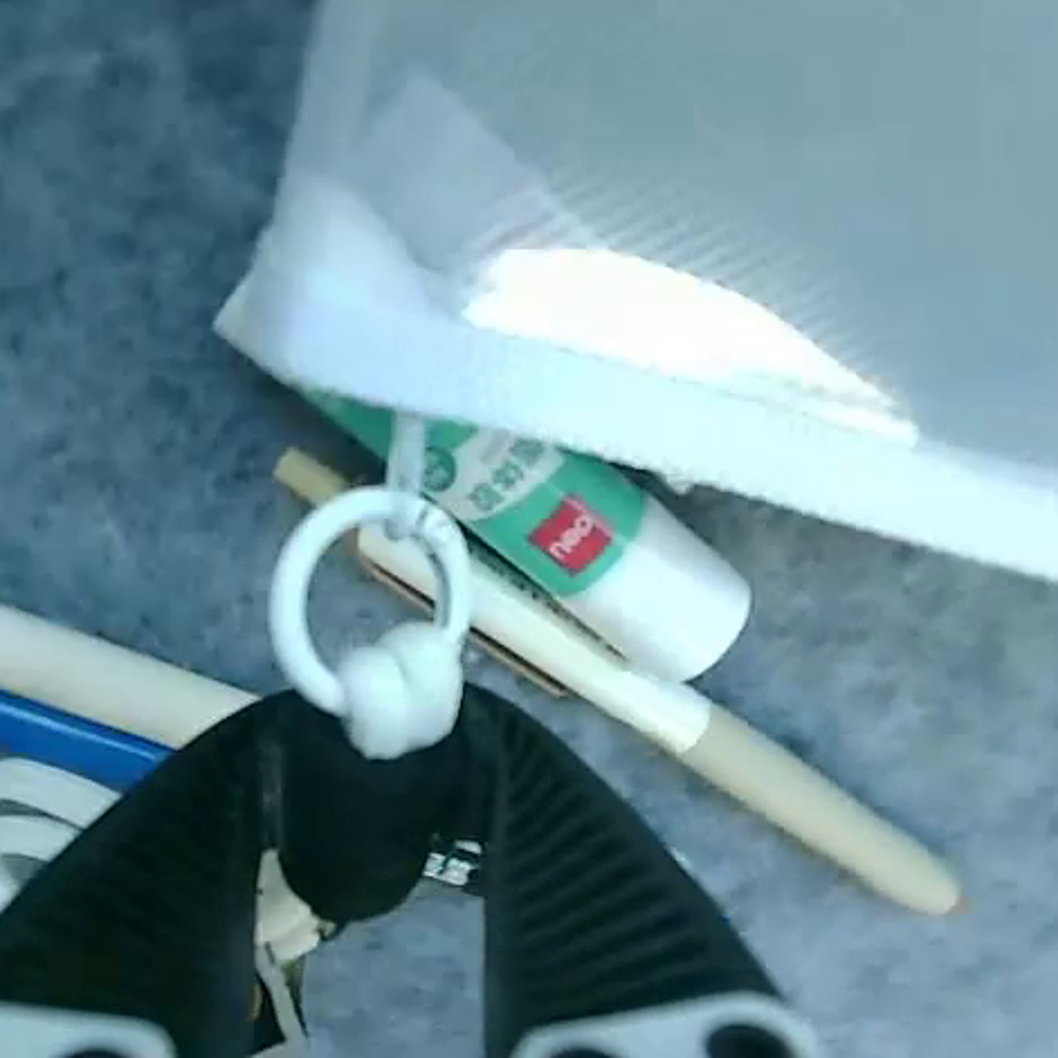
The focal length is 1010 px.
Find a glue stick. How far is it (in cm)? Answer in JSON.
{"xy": [558, 513], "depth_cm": 13.3}
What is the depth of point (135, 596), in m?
0.16
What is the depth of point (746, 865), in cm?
18.4
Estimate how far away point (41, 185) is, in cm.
13.2
